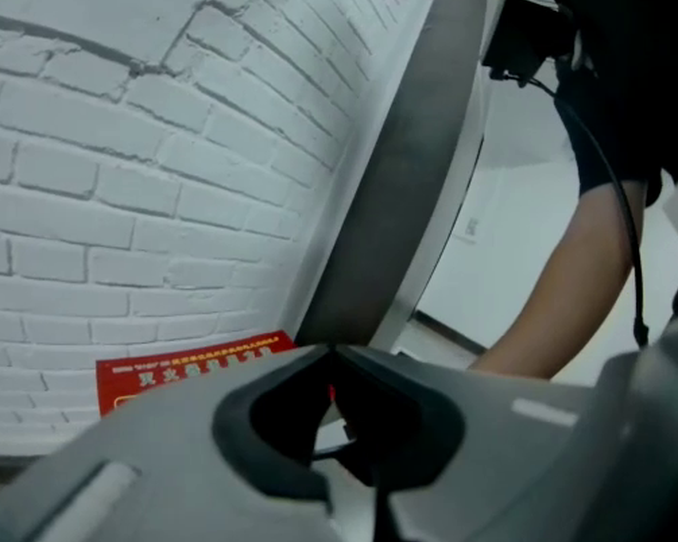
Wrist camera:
| the spot at pixel (169,175) depth value (inches) | 8.1 |
| the spot at pixel (290,329) depth (from camera) (inches) | 23.1 |
| the spot at pixel (426,301) depth (from camera) (inches) | 115.6 |
| Euclidean distance the spot at pixel (231,132) to the spot at pixel (169,175) (inches) | 4.4 |
